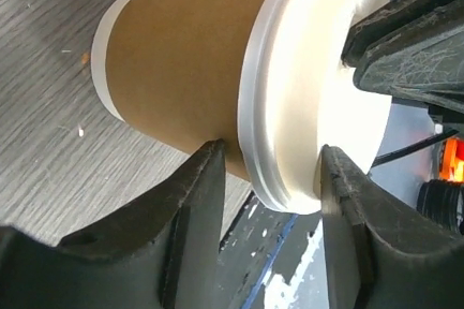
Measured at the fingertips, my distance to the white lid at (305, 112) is 0.026 m.
